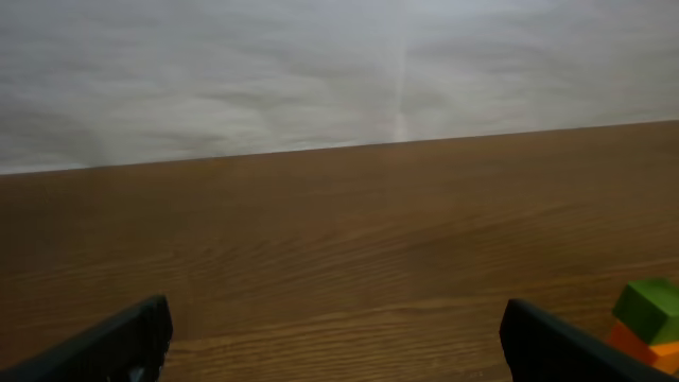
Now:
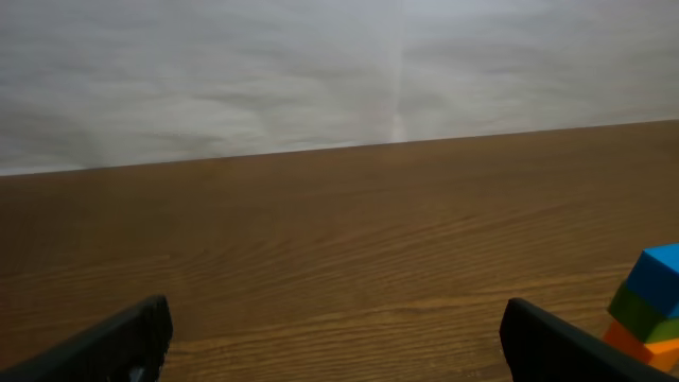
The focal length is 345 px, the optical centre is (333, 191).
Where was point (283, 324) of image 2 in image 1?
[286, 323]
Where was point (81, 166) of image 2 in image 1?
[83, 164]
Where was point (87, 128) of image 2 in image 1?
[90, 127]
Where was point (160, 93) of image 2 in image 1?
[163, 92]
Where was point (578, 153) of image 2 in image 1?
[581, 153]
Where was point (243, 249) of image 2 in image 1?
[245, 249]
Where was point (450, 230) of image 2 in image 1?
[453, 230]
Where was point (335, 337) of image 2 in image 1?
[338, 337]
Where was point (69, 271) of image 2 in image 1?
[72, 269]
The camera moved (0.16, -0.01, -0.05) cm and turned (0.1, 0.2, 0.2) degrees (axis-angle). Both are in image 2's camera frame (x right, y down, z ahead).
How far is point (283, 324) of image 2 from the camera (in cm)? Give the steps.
In image 1: (286, 323)
Lens distortion: small
With the camera's turn undone = (286, 323) rotated by (-0.1, -0.2, -0.2) degrees = (285, 324)
Shift in x = 285 - 283 = 2 px, too small to triangulate
Depth by eye: about 30.6 cm
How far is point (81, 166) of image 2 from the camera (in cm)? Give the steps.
In image 1: (83, 164)
Lens distortion: small
With the camera's turn undone = (83, 164) rotated by (-0.1, -0.2, -0.2) degrees = (81, 165)
Shift in y = 165 - 166 = -1 px, too small to triangulate
Depth by eye: about 58.4 cm
